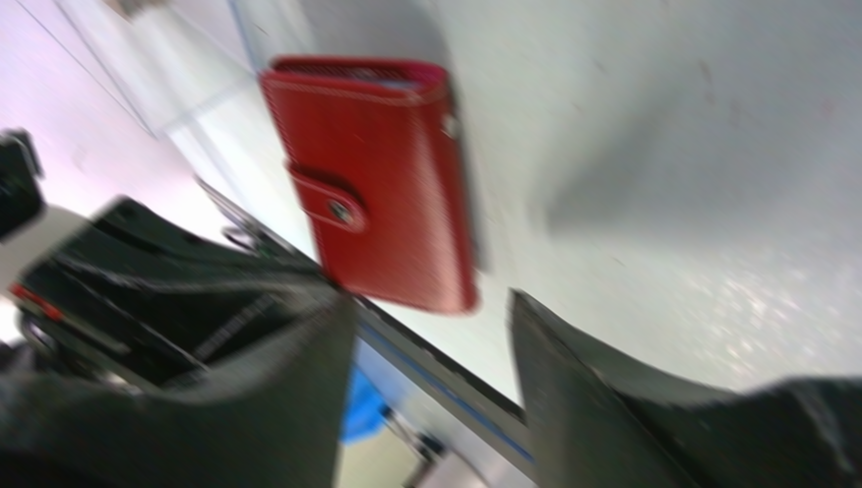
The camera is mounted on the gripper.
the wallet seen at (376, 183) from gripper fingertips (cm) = 4
